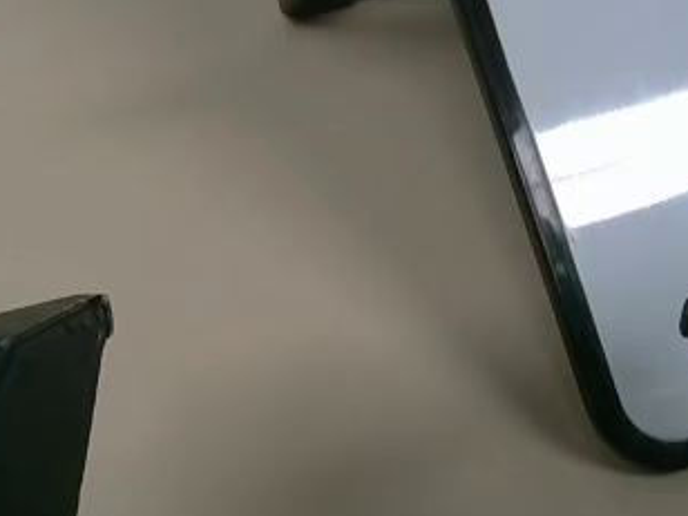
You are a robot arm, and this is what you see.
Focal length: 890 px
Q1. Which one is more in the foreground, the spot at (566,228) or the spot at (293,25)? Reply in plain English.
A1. Between the spot at (293,25) and the spot at (566,228), the nearer to the camera turns out to be the spot at (566,228).

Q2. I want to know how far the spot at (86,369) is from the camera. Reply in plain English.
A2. Looking through the camera, the spot at (86,369) is about 9.5cm away.

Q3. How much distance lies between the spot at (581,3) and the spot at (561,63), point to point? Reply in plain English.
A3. The vector from the spot at (581,3) to the spot at (561,63) has a length of 1.3cm.

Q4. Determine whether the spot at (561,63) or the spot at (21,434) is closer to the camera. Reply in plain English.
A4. Between the spot at (561,63) and the spot at (21,434), the one closer to the camera is the spot at (21,434).

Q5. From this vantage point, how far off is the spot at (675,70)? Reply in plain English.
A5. Looking through the camera, the spot at (675,70) is about 16.4cm away.

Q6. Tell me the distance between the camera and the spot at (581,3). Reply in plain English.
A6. In camera coordinates, the spot at (581,3) has a depth of 16.4cm.

